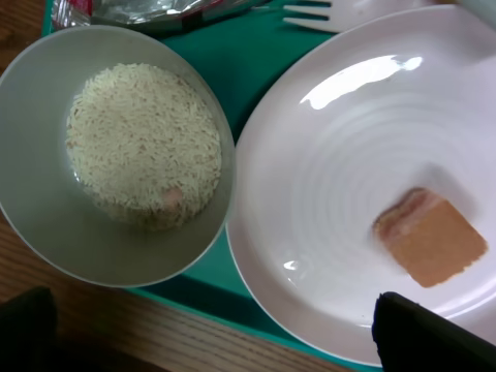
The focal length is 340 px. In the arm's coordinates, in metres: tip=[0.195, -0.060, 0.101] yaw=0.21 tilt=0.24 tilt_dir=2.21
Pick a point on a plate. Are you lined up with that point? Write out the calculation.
Plate: pixel (404, 110)
Where the gripper would land: (227, 228)
Error right in the image ≈ 0.085 m
Error up in the image ≈ 0.054 m
Image right, in the arm's axes = (cos(yaw), sin(yaw)) = (cos(0.21), sin(0.21)) = (0.978, 0.208)
Image up, in the arm's axes = (-sin(yaw), cos(yaw)) = (-0.208, 0.978)
Move = error right · image right + error up · image up = 0.085 · (0.978, 0.208) + 0.054 · (-0.208, 0.978) = (0.072, 0.070) m
Target = tip + move = (0.195, -0.060) + (0.072, 0.070) = (0.267, 0.010) m
Length of the move = √(0.072² + 0.070²) = 0.100 m
Lined up (within 0.02 m)? 0.100 ≥ 0.02, so no
